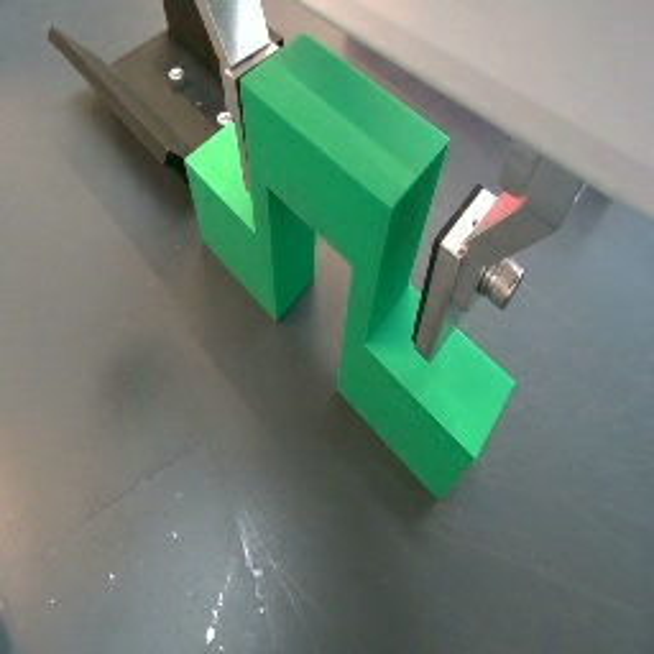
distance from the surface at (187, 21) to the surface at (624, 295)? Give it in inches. 12.0
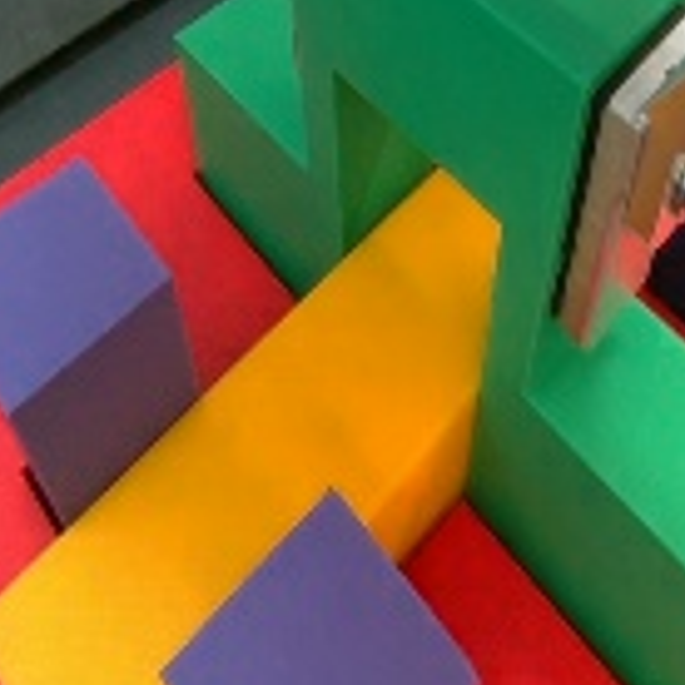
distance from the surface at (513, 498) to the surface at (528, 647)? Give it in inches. 0.9
